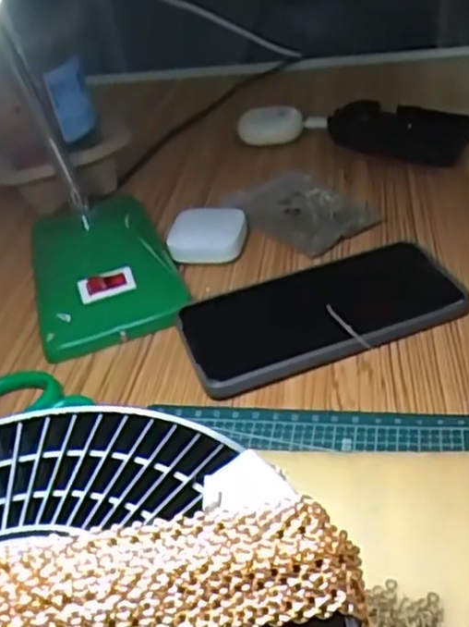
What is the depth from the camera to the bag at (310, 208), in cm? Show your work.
Edge pixels: (222, 203), (380, 219)
True size across the view ≈ 11.5 cm
Size in the image = √((380 − 222)² + (219 − 203)²) = 159 px
Focal length ≈ 680 px
Depth = focal length × true size ÷ size in the image = 680 × 11.5 ÷ 159 = 49.2 cm
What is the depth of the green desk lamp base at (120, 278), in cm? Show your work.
Edge pixels: (39, 332), (185, 284)
True size across the view ≈ 10.3 cm
Size in the image = √((185 − 39)² + (332 − 284)²) = 154 px
Depth = focal length × true size ÷ size in the image = 680 × 10.3 ÷ 154 = 45.5 cm
